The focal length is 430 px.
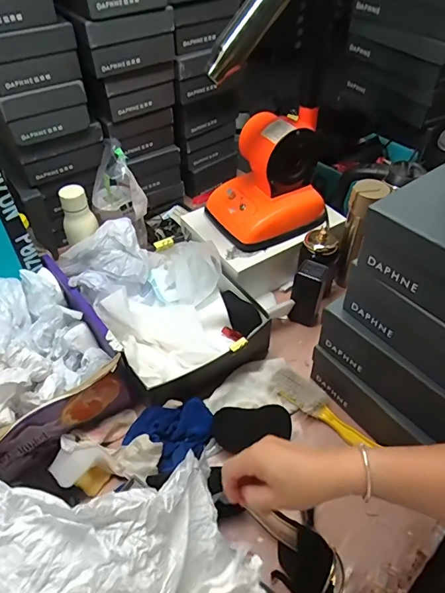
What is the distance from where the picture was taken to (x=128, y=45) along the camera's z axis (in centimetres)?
80.1

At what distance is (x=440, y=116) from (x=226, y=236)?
662 millimetres

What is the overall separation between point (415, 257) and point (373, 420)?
30.6 centimetres

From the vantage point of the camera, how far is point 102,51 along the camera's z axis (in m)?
0.780

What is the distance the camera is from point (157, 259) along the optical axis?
90.0cm

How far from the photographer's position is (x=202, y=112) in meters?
1.002

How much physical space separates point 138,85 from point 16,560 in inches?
32.77

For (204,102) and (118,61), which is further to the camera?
(204,102)

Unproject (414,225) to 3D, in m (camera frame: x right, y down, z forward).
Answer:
(0.216, -0.080, 0.481)

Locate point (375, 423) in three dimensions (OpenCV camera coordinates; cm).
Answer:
(24.2, 20.0, 67.6)

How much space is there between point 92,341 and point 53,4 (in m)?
0.570

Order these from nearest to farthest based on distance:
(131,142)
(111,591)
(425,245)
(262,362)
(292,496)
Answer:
(111,591) < (292,496) < (425,245) < (262,362) < (131,142)

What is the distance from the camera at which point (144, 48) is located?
0.823m

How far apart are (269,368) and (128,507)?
0.455 metres

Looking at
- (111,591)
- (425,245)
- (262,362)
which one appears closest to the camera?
(111,591)

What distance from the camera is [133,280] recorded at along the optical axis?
84.2cm

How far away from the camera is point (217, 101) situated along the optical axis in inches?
39.66

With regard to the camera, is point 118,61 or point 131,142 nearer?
point 118,61

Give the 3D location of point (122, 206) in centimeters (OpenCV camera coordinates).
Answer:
(-20.0, -18.2, 86.1)

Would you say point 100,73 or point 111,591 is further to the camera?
point 100,73

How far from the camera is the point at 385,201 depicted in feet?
1.700

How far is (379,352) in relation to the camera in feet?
1.990

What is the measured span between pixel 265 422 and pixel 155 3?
2.518 ft
